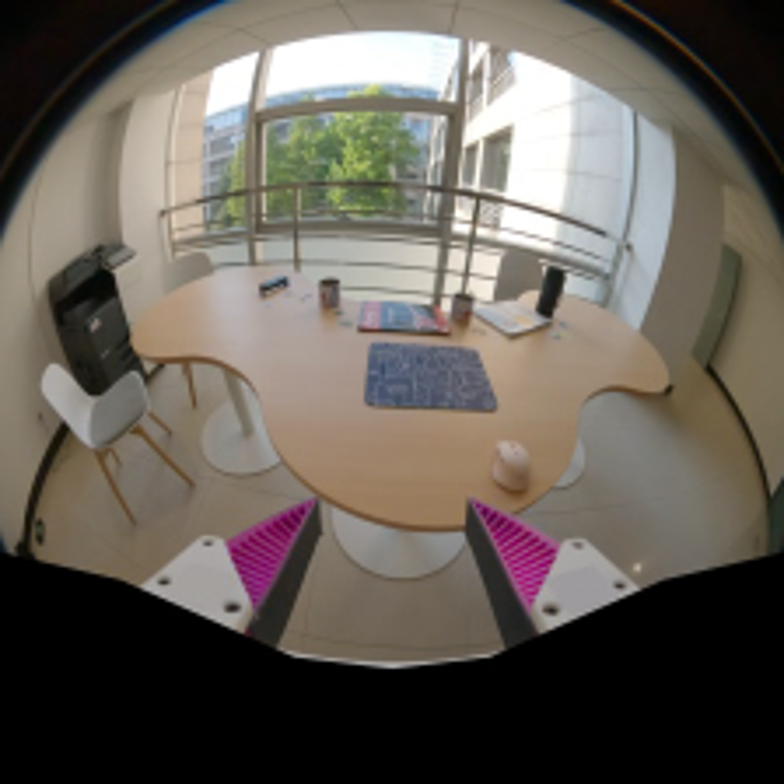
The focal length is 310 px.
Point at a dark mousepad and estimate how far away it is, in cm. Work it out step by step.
Position in the image: (432, 376)
Edges: (365, 374), (488, 379)
Size in the image = √((488 − 365)² + (379 − 374)²) = 123 px
Physical size ≈ 30.7 cm
Distance from the camera = focal length × physical size / size in the image = 310 × 30.7 / 123 = 77.4 cm
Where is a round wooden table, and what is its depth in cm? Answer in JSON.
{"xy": [299, 404], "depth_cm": 64.5}
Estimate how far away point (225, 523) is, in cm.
111.6
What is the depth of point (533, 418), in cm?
65.7
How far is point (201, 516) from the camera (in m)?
1.11
